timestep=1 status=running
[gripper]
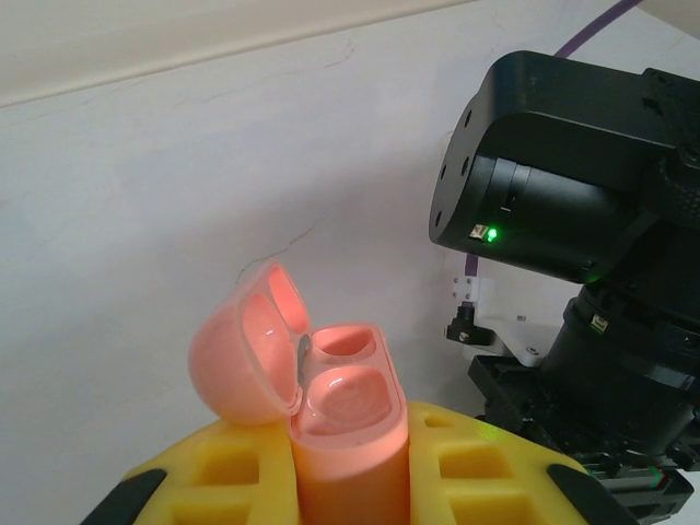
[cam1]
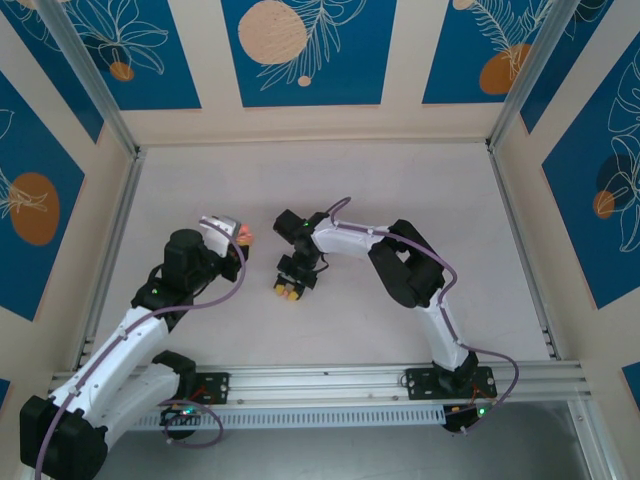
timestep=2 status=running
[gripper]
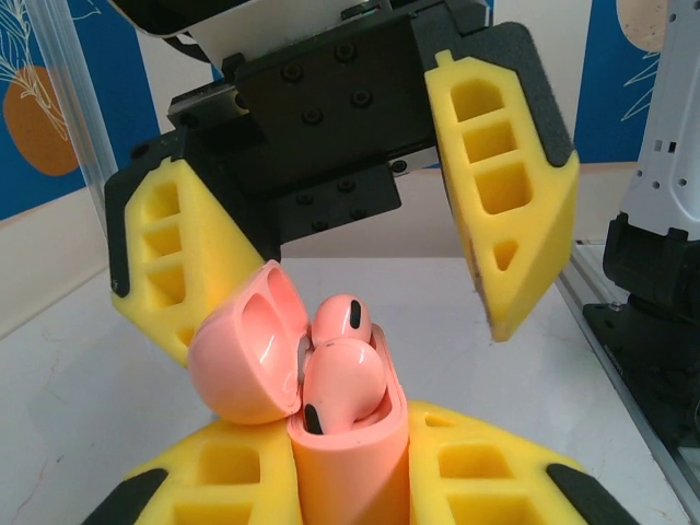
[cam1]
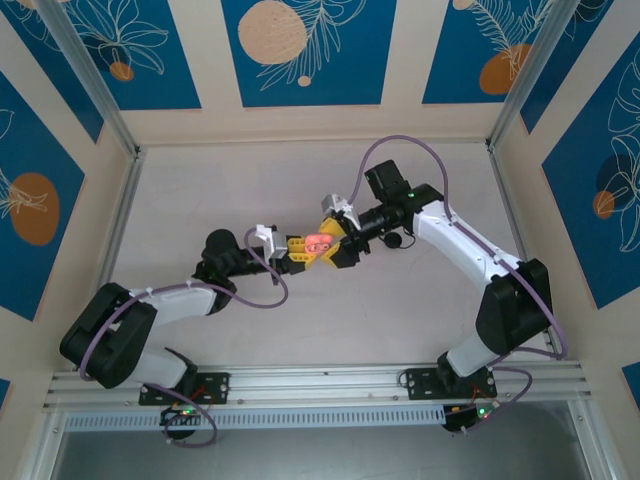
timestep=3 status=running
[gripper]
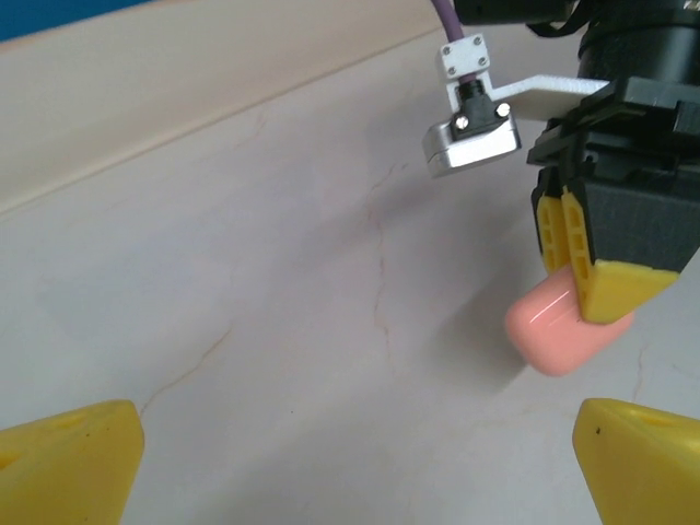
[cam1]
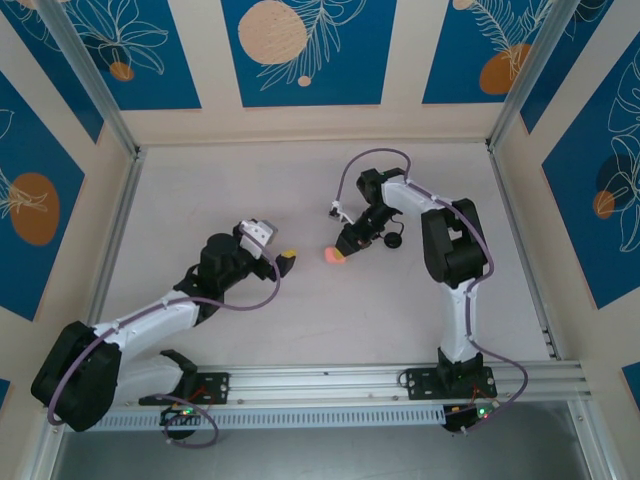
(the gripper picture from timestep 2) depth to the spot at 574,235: 68.7 centimeters
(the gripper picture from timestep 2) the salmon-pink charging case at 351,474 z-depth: 6.6 centimeters
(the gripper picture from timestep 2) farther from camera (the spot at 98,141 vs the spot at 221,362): The spot at 98,141
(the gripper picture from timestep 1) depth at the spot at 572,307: 18.3 centimeters
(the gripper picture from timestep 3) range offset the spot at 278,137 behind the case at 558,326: 27.1 centimeters
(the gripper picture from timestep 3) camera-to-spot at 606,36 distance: 19.9 centimeters
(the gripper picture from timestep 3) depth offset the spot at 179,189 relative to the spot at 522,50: -16.4 centimeters
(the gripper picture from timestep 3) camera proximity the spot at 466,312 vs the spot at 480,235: The spot at 466,312
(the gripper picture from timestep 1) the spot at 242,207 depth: 36.7 centimeters
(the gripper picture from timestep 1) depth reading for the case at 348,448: 6.5 centimeters
